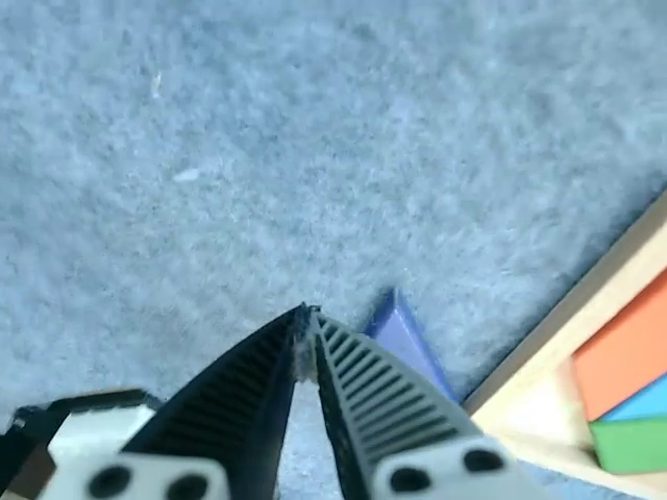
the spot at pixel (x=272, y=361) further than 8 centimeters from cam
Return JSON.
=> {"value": true}
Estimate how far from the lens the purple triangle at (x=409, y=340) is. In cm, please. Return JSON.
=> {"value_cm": 14.6}
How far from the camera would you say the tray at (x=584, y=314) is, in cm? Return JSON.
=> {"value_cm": 12.9}
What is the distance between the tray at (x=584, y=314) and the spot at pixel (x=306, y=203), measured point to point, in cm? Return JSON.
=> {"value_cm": 8.1}
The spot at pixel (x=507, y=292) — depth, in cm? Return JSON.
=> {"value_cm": 13.8}
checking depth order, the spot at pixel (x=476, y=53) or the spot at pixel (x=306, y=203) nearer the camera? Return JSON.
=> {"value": "spot at pixel (x=476, y=53)"}
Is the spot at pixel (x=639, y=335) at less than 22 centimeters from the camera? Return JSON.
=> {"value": true}
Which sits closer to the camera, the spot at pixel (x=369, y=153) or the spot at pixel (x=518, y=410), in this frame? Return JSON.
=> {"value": "spot at pixel (x=369, y=153)"}
